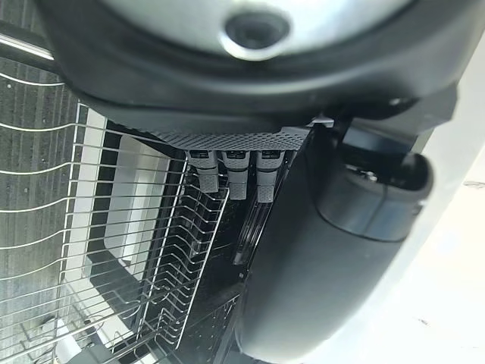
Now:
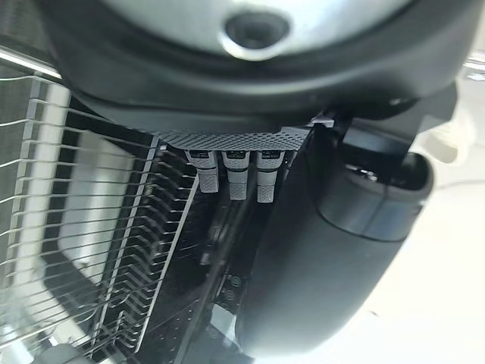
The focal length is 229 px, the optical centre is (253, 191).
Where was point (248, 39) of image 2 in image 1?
on the gripper
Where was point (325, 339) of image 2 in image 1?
on the gripper
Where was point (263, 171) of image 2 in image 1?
on the gripper
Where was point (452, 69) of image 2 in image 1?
on the gripper
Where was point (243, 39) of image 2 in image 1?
on the gripper
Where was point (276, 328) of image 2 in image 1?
moved
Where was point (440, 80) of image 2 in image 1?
on the gripper
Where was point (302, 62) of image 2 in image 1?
on the gripper
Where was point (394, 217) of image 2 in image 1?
on the gripper
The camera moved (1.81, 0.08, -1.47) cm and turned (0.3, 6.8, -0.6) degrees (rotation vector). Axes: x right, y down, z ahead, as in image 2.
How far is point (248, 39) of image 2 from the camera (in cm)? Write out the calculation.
In image 1: it moves with the camera, so can't triangulate
Estimated depth ~ 4.8 cm
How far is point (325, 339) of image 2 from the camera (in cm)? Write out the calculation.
In image 1: it moves with the camera, so can't triangulate
Estimated depth ~ 7.6 cm
